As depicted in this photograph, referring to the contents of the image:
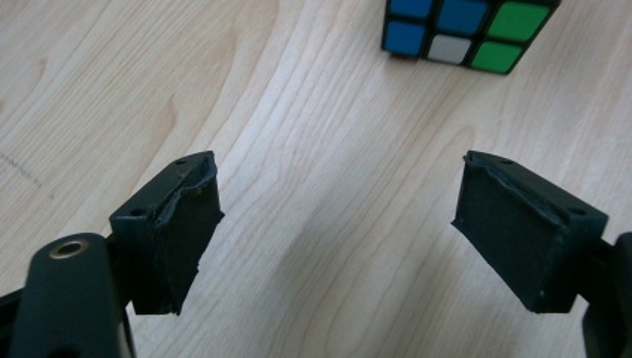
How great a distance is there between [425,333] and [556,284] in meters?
0.054

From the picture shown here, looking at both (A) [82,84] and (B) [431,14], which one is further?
(A) [82,84]

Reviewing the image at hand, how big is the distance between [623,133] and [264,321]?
15.2 cm

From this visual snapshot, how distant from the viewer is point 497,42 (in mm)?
127

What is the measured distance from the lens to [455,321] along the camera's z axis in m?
0.111

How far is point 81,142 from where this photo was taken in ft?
0.534

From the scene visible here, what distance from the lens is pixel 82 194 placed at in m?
0.153

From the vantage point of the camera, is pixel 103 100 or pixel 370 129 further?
pixel 103 100

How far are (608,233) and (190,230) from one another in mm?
138

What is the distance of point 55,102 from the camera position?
175mm

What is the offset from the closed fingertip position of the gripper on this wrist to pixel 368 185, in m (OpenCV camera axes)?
(0.012, 0.001, 0.020)

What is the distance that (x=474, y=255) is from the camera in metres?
0.117

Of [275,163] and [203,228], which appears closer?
[203,228]

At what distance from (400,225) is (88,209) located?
141 mm

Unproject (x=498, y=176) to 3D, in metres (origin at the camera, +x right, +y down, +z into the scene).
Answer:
(0.048, -0.001, 0.084)

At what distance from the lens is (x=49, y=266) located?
6.1cm

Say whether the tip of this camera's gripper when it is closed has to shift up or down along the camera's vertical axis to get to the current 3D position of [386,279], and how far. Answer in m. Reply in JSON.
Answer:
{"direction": "down", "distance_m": 0.035}

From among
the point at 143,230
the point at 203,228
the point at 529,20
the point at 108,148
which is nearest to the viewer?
the point at 143,230

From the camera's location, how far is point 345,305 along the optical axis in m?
0.119

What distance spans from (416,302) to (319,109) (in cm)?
8.9

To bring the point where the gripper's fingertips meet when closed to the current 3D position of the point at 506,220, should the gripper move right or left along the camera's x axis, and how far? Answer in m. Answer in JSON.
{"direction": "right", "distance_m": 0.038}

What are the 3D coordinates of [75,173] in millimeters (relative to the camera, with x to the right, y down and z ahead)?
(-118, -3, 157)

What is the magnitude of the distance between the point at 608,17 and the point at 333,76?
122 mm

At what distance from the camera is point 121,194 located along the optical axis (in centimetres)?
15.0

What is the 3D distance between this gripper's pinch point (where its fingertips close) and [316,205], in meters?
0.025

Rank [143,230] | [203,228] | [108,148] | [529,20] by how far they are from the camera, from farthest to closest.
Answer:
[108,148] > [529,20] > [203,228] > [143,230]

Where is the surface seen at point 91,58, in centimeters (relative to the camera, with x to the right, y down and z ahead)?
(-12.8, -6.9, 18.3)
